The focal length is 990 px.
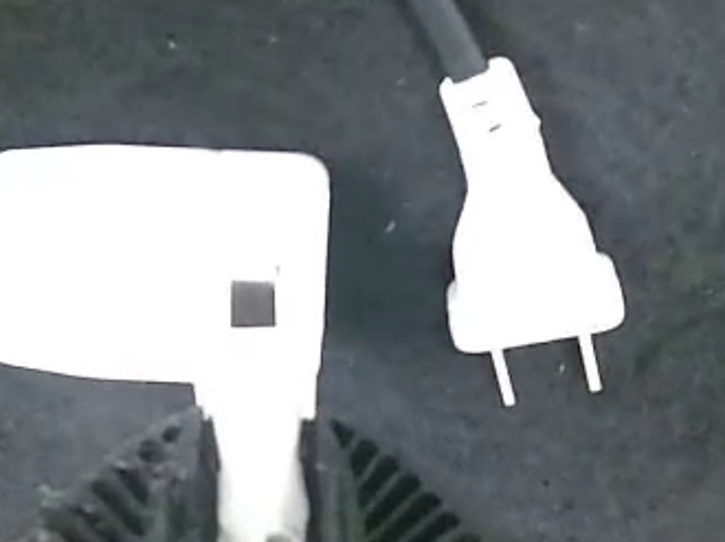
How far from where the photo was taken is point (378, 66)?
0.433 feet

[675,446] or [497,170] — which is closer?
[497,170]

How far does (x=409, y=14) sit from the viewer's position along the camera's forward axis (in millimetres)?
127

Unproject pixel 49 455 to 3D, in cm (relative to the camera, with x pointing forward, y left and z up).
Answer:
(17.7, 5.7, -3.3)

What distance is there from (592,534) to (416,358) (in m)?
0.050

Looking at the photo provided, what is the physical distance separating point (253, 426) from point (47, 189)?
4.4 cm

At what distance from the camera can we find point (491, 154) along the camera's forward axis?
130 millimetres

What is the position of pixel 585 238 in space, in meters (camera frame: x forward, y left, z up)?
(0.136, -0.030, 0.004)

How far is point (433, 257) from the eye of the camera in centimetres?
14.8

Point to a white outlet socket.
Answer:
(146,268)

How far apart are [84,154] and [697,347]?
0.312ft

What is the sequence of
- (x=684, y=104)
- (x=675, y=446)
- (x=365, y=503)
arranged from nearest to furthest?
(x=365, y=503) < (x=684, y=104) < (x=675, y=446)

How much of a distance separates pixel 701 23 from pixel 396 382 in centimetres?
7.0

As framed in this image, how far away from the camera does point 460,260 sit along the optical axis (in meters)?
0.141

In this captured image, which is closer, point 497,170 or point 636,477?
point 497,170

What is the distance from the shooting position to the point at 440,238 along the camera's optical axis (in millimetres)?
146

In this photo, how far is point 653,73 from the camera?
0.427ft

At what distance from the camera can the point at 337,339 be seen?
0.518 feet
